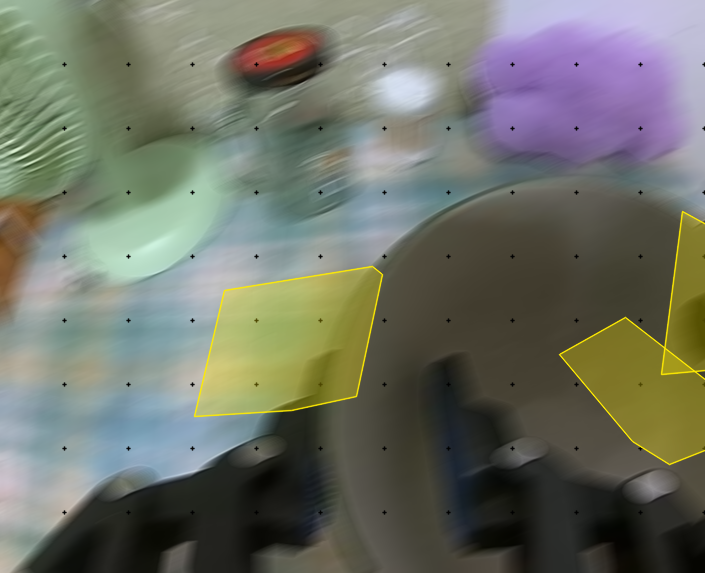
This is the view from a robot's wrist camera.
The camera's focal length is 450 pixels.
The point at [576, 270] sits 131 millimetres from the camera.
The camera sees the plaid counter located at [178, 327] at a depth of 324 millimetres.
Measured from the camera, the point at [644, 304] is 124 millimetres away.
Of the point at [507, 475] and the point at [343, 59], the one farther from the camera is the point at [343, 59].
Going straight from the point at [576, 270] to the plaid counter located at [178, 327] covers 285 millimetres.
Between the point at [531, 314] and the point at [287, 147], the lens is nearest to the point at [531, 314].
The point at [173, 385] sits 297 millimetres from the camera.
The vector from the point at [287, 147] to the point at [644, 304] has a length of 250 millimetres.
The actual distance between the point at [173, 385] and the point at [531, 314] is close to 254 millimetres.
